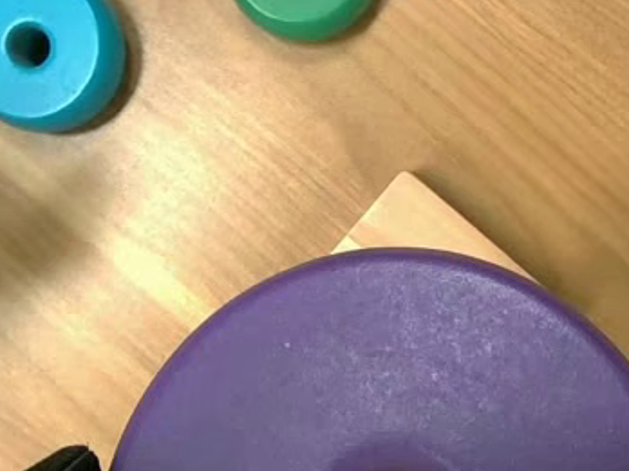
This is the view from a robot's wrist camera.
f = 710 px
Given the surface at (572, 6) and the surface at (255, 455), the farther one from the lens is the surface at (572, 6).
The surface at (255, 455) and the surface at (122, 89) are 0.233 m apart.
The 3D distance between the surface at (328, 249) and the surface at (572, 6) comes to 0.135 m.
